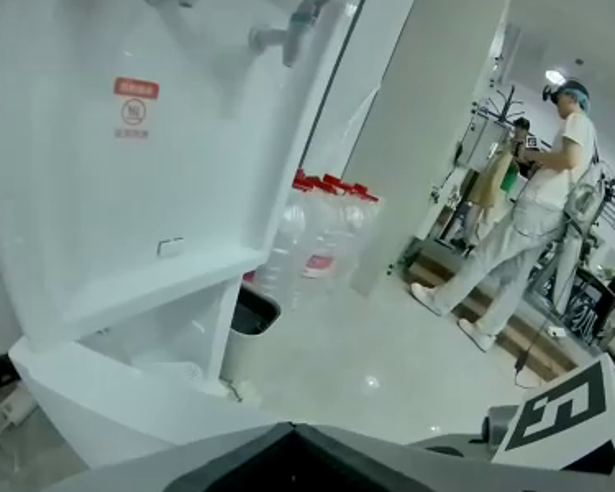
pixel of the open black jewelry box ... No open black jewelry box in view
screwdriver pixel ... Not visible
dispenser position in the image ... column 128, row 133
